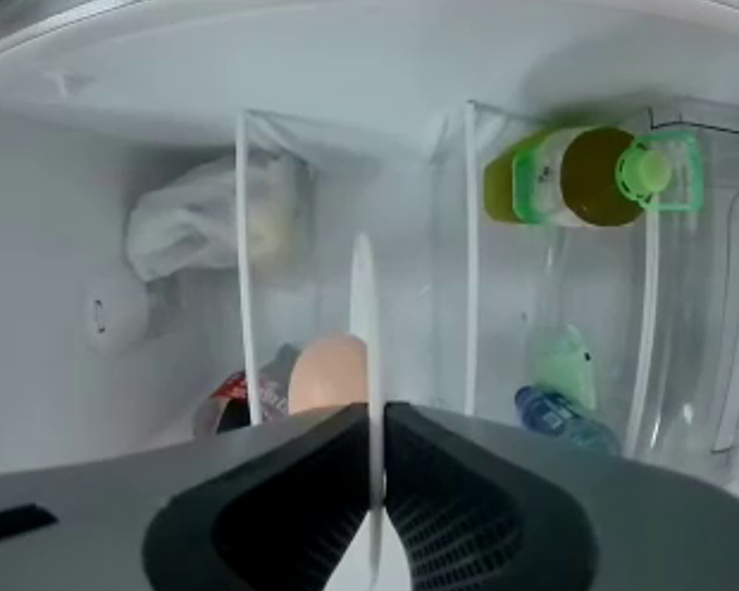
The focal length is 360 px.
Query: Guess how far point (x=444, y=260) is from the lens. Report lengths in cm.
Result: 56.5 cm.
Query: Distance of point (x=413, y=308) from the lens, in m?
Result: 0.588 m.
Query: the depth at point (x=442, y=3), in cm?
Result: 13.8 cm.
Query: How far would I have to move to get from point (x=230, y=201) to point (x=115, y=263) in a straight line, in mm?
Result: 165 mm.
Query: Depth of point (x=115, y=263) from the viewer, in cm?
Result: 39.3 cm.
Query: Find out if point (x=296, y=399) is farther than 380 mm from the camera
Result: Nope.
